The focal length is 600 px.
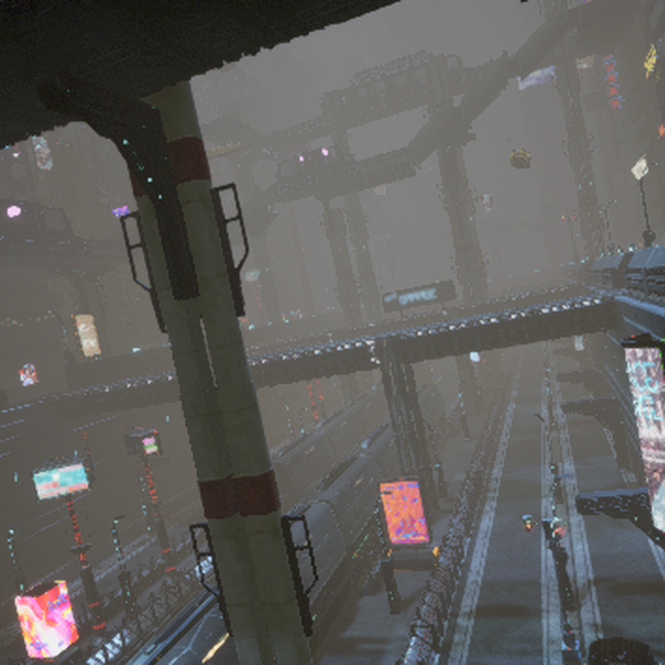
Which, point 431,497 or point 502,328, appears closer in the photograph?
point 502,328

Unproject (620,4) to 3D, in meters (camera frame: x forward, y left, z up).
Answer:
(59.71, -28.32, 32.02)

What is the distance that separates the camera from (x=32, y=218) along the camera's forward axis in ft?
157

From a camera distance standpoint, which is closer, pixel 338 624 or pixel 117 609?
pixel 338 624

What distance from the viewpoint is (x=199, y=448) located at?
54.0 feet

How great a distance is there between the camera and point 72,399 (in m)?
43.8

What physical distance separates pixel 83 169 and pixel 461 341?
52.3 metres

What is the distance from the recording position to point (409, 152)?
67.7 m

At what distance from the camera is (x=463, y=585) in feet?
93.0

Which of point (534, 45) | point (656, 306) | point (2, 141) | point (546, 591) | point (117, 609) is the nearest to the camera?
point (2, 141)

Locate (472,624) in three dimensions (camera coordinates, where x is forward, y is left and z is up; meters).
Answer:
(24.84, -5.95, -12.40)

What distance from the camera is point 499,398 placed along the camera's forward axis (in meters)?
68.9

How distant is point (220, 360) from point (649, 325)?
16.0 metres

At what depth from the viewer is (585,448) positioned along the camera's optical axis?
150ft

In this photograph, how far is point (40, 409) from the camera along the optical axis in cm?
4413

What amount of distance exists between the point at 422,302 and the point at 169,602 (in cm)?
3973

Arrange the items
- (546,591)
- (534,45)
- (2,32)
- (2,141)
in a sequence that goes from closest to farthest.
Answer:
(2,32), (2,141), (546,591), (534,45)

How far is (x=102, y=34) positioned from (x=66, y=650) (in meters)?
26.5

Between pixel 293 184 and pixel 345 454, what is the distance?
35937mm

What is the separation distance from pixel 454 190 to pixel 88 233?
41.6 metres

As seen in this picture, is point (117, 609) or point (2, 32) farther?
point (117, 609)

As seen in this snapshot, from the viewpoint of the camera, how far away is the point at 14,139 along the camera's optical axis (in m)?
16.1

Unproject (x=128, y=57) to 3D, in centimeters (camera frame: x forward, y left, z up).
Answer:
(1291, 430, 578)
